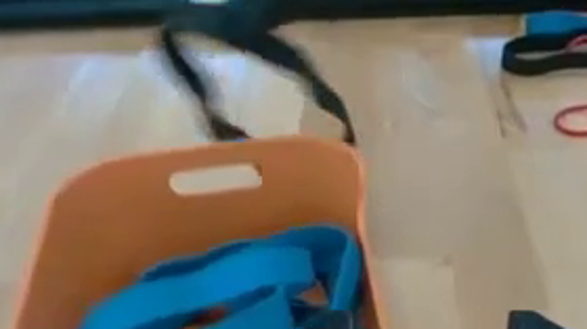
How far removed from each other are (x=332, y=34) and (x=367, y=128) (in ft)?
0.477

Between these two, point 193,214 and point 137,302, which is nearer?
point 137,302

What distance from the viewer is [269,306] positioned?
0.858 ft

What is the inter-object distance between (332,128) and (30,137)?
216mm

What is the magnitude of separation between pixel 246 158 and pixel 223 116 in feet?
0.563

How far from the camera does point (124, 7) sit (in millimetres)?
633

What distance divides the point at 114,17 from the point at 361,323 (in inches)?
17.05

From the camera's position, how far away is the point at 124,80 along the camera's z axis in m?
0.561

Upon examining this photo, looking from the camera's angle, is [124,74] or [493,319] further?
[124,74]

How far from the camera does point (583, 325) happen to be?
1.059ft

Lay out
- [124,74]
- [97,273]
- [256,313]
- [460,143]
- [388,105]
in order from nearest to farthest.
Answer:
1. [256,313]
2. [97,273]
3. [460,143]
4. [388,105]
5. [124,74]

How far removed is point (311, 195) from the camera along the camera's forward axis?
345mm

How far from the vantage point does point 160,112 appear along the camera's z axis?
520 mm

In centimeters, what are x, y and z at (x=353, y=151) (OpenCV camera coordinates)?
(2.9, -0.6, 32.4)

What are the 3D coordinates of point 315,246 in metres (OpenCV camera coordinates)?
(0.011, 0.038, 0.313)

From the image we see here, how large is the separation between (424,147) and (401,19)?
0.624 ft

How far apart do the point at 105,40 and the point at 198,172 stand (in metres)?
0.309

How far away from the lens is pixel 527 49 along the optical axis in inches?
20.63

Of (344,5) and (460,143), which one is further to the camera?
(344,5)

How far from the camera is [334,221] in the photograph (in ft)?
1.127

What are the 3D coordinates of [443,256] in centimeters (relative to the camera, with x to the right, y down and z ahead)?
(8.4, 5.2, 37.2)

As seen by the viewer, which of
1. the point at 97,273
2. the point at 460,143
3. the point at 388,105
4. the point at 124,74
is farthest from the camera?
the point at 124,74

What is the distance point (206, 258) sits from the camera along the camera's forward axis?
330 millimetres
